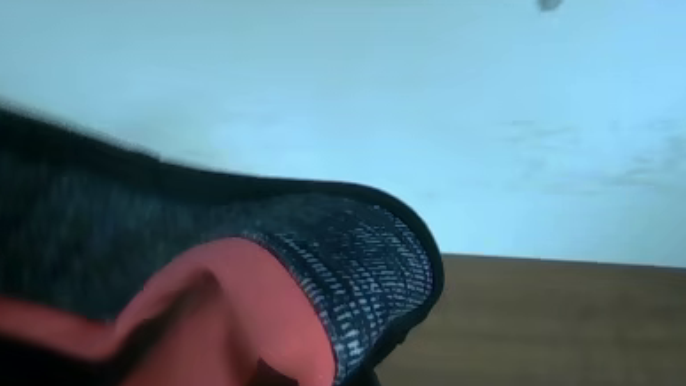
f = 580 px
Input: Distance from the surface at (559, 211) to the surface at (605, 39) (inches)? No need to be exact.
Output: about 8 inches
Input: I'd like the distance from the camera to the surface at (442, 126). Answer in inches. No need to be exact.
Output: about 23 inches
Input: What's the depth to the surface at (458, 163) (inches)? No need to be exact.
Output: about 24 inches
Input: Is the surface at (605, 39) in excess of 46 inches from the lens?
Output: no
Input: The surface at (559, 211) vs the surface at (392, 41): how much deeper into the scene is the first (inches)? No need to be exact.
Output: about 5 inches
